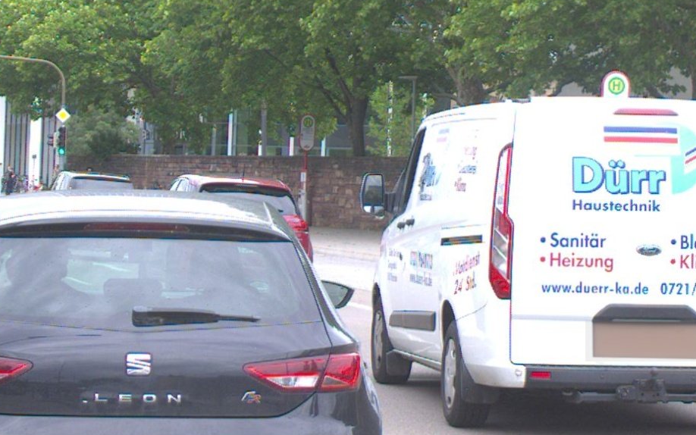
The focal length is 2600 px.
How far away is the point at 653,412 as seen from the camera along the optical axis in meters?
14.5

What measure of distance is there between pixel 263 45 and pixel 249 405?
66.6 meters

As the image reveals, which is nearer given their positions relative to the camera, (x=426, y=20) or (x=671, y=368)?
(x=671, y=368)

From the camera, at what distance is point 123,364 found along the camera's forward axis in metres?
8.01

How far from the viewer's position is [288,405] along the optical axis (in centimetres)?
807

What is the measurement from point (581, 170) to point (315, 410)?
21.6 ft

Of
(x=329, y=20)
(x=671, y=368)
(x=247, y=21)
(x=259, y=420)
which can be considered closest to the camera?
(x=259, y=420)

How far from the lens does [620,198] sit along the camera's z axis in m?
14.4

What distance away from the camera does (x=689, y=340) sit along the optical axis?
1448 centimetres

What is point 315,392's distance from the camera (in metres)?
8.09

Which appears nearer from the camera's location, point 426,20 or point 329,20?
point 329,20

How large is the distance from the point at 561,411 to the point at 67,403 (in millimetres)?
7599

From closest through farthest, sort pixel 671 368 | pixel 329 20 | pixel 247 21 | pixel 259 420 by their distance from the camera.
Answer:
pixel 259 420 < pixel 671 368 < pixel 329 20 < pixel 247 21

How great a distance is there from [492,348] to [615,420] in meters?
0.91

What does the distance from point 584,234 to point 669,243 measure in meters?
0.48

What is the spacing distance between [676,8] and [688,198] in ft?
153

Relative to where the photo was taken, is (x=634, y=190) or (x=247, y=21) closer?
(x=634, y=190)

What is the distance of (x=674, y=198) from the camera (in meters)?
14.5

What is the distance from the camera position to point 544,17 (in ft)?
192

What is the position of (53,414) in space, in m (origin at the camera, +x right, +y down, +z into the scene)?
(-0.90, 0.60, 7.94)

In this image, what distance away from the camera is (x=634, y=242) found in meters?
14.4

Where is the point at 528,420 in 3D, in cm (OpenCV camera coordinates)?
(102, 115, 1485)

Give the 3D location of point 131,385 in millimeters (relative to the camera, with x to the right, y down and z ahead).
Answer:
(-663, 511, 7939)
